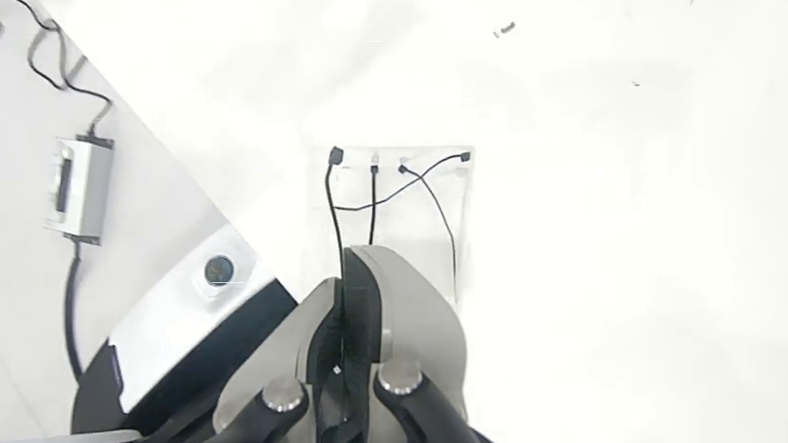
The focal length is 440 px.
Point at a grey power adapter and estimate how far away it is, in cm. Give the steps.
Pixel: (78, 191)
Endpoints: (72, 240), (87, 140)
Span in pixels = sqrt((87 - 72)**2 + (240 - 140)**2) = 101 px
Real span ~ 26.8 cm
Depth = focal length * real span / span in pixels = 440 * 26.8 / 101 = 116.8 cm
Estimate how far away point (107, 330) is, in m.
1.188
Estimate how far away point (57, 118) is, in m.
1.233
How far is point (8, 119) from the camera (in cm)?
129.0
